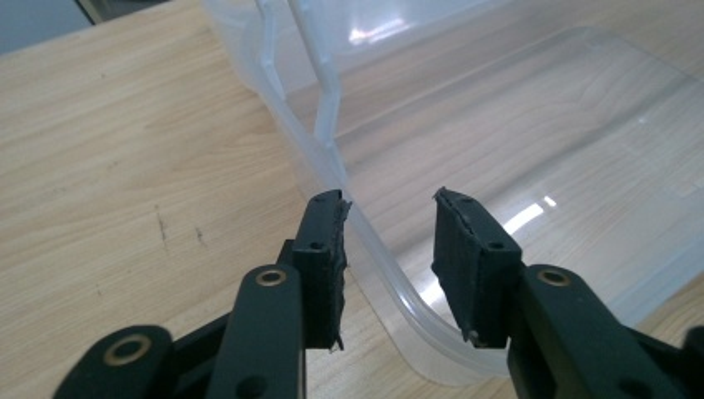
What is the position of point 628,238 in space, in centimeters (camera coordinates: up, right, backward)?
(-2.4, 16.3, -21.1)

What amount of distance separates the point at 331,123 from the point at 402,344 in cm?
15.5

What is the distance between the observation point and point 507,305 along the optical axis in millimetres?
77

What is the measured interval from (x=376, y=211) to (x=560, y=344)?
177mm

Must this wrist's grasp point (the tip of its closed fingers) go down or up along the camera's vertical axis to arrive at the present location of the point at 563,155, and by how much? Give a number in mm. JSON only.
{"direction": "up", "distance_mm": 37}

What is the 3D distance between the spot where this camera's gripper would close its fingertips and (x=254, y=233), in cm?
13.5

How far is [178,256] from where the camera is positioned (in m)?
0.222

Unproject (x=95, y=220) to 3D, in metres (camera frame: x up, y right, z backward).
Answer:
(-0.015, -0.172, -0.239)

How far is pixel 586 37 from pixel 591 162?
0.146m

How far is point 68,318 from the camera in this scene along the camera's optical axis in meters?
0.205

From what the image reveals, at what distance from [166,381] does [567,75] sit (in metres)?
0.334

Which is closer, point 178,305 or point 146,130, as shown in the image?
point 178,305

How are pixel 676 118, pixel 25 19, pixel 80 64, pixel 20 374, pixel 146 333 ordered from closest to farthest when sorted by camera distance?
1. pixel 146 333
2. pixel 20 374
3. pixel 676 118
4. pixel 80 64
5. pixel 25 19

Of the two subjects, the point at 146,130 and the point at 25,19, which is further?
the point at 25,19

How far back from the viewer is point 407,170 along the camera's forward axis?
0.247m

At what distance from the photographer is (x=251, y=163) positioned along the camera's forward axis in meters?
0.258

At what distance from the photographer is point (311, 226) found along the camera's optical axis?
3.38 inches

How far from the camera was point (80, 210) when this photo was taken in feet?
0.802

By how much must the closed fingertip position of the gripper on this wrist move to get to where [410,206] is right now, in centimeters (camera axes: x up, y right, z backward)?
(0.2, 2.8, -11.7)

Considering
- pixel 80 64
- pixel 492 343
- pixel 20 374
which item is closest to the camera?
pixel 492 343

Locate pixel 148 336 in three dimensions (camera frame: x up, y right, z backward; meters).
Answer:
(-0.023, -0.033, -0.059)

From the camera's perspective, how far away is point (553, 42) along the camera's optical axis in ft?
1.031

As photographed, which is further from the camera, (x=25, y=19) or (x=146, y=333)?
(x=25, y=19)

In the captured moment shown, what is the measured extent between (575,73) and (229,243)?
11.62 inches

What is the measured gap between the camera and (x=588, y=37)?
0.315 metres

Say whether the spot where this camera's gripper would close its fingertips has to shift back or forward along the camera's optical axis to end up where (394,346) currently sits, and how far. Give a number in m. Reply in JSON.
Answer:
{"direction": "forward", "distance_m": 0.072}

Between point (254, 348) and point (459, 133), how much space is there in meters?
0.238
